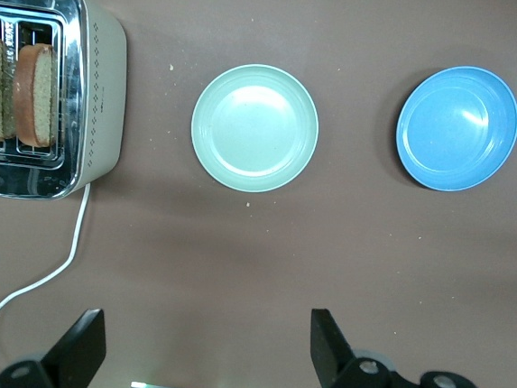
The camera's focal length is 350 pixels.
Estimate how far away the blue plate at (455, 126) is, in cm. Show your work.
Real size ~ 19.9 cm
Edge pixels: (456, 67), (456, 190)
Size in pixels = 190 - 67 = 123 px
Depth = focal length * real size / size in pixels = 350 * 19.9 / 123 = 56.6 cm
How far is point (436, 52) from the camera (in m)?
0.552
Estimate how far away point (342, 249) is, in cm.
61.9
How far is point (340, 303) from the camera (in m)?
0.642
